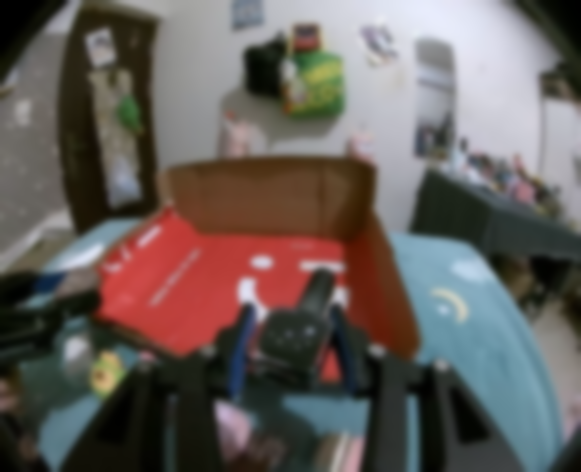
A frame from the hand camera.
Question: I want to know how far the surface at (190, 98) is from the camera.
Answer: 42.4 inches

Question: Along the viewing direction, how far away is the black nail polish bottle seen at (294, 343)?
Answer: 3.5 inches

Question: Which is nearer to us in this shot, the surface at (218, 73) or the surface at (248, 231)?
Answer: the surface at (248, 231)

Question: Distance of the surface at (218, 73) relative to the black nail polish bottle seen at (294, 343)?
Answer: 59.2 inches

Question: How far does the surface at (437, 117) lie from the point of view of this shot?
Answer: 109.8 inches

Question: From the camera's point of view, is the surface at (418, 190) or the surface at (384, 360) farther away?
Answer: the surface at (418, 190)

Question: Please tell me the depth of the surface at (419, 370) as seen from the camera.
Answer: 2.6 inches

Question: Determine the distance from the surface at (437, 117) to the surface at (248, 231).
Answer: 169.5 inches

